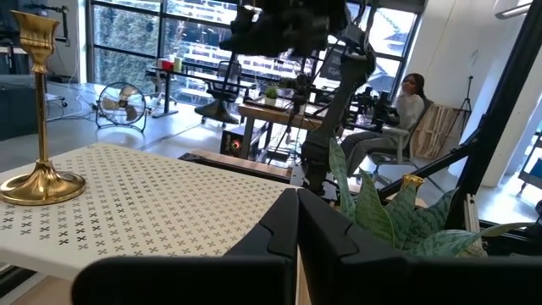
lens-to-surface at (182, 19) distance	4.33 m.
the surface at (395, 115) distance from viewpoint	1.93 m.
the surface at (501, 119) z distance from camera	0.59 m.
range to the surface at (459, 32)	4.05 m.
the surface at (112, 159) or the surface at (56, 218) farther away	The surface at (112, 159).
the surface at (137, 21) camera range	4.42 m.
